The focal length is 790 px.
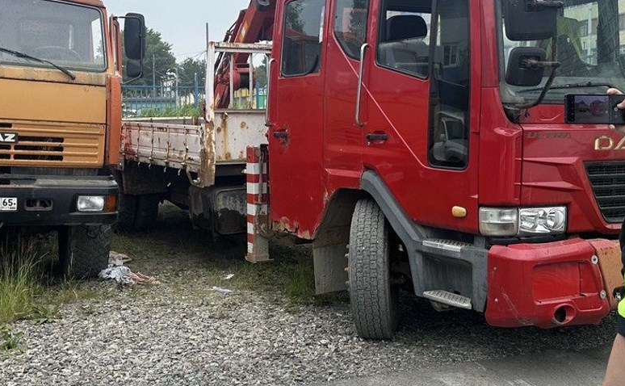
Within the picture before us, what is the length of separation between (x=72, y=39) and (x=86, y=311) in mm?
2258

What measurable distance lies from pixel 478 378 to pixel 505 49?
6.06 ft

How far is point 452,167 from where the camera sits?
173 inches

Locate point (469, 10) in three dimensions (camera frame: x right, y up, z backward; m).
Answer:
(0.86, 1.00, -4.25)

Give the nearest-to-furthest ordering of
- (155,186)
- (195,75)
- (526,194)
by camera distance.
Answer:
(526,194) < (155,186) < (195,75)

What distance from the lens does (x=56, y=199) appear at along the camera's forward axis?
612 centimetres

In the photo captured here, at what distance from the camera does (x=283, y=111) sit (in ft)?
19.8

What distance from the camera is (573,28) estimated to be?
4173mm

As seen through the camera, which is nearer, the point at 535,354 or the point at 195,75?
the point at 535,354

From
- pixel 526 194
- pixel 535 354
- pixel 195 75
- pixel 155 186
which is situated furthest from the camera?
pixel 195 75

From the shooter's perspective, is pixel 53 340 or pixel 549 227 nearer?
pixel 549 227

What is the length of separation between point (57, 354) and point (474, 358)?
255 cm

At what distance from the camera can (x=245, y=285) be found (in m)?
6.95

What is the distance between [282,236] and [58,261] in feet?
7.56

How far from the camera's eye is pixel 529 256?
4006mm

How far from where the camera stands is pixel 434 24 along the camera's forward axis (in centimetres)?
449

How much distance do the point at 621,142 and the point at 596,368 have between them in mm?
1360

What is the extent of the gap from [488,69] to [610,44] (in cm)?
74

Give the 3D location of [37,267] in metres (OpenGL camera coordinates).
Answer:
(-2.39, -0.65, -7.11)

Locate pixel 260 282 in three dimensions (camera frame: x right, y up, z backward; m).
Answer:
(-0.45, -0.78, -7.04)

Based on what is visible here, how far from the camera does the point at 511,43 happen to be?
13.6 feet

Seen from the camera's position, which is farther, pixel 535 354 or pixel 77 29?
pixel 77 29

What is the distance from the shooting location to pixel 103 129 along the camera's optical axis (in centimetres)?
649
